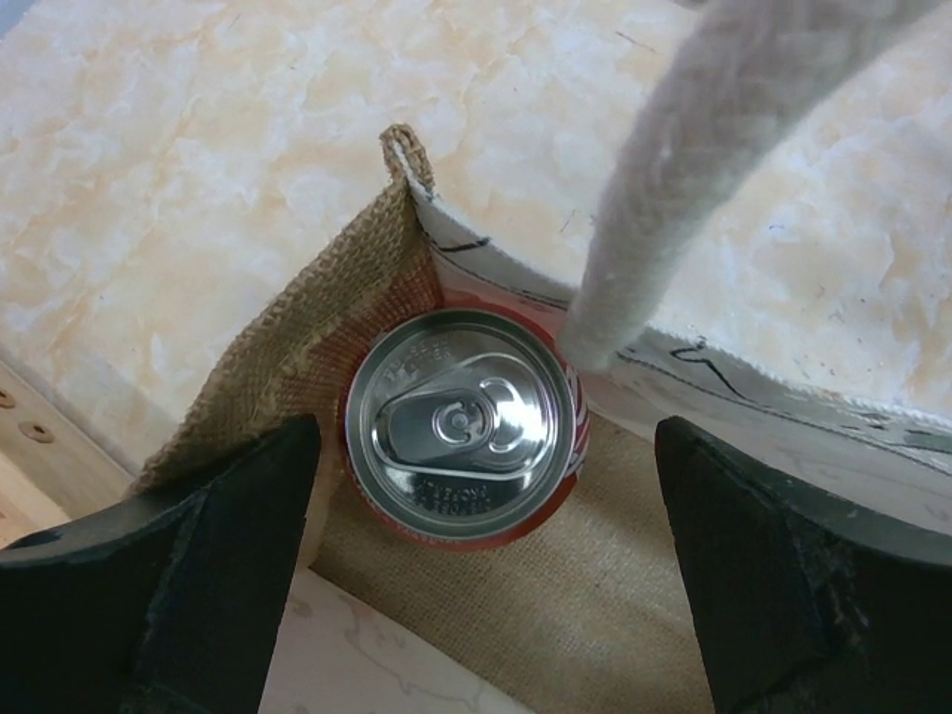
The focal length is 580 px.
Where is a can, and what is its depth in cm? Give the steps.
Location: (467, 412)
Endpoints: (344, 428), (588, 428)
Size in pixels = 588 - 344 = 244 px
True size ≈ 5.6 cm
Depth = focal length × true size / size in pixels = 580 × 5.6 / 244 = 13.3 cm
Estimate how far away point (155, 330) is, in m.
0.26
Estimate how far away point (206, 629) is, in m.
0.09
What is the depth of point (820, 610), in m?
0.07
